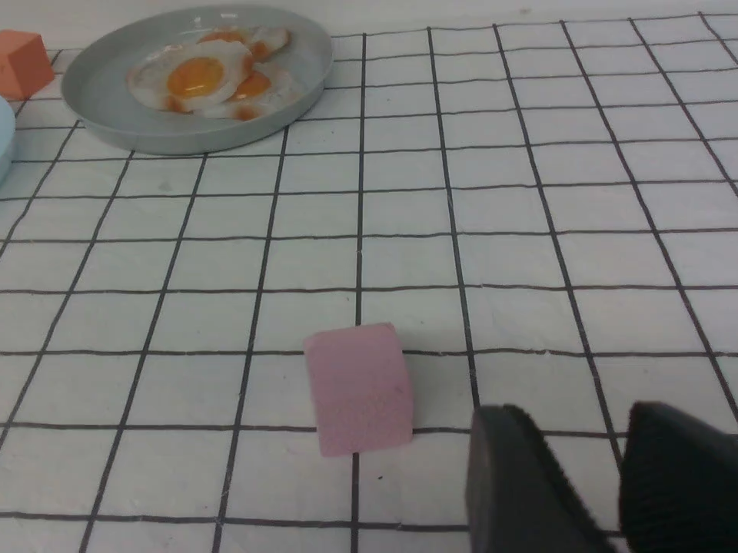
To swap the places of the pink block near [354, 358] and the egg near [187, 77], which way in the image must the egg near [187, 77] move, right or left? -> right
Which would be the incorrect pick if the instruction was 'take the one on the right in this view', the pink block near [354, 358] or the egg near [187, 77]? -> the egg
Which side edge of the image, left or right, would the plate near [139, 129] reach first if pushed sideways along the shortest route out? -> left
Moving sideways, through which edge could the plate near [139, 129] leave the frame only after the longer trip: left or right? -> right
